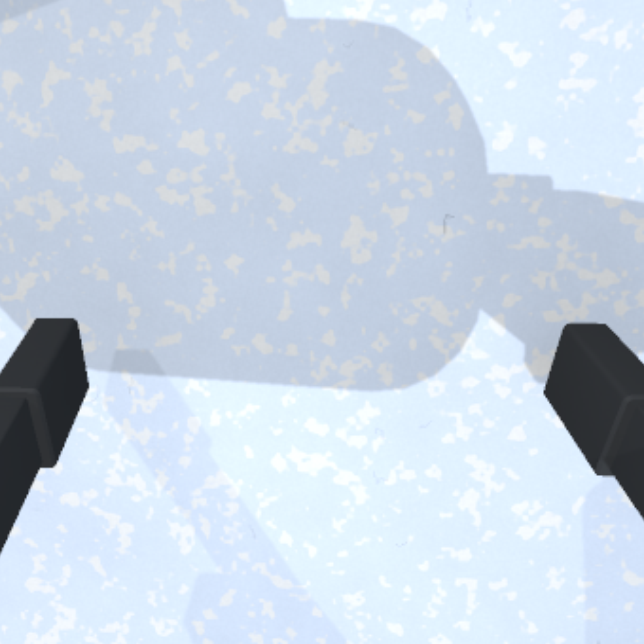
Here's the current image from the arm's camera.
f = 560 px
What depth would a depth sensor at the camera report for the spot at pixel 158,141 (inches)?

4.2 inches

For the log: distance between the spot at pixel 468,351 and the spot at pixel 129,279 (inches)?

2.8 inches

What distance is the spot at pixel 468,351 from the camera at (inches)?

4.7 inches

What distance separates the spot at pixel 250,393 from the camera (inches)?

4.8 inches

